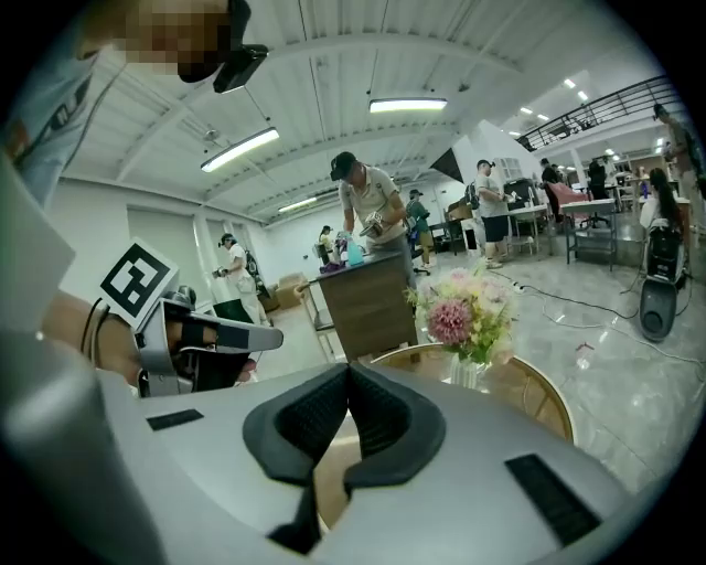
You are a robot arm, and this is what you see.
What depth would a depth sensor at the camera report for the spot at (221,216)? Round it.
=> The estimated depth of the spot at (221,216) from the camera is 3.2 m.
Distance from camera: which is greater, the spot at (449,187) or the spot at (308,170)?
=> Checking the spot at (449,187) against the spot at (308,170), the farther from the camera turns out to be the spot at (449,187).
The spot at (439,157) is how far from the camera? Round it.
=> The distance between the camera and the spot at (439,157) comes out to 3.4 m.
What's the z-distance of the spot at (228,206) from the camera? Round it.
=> From the lens, the spot at (228,206) is about 3.3 m away.
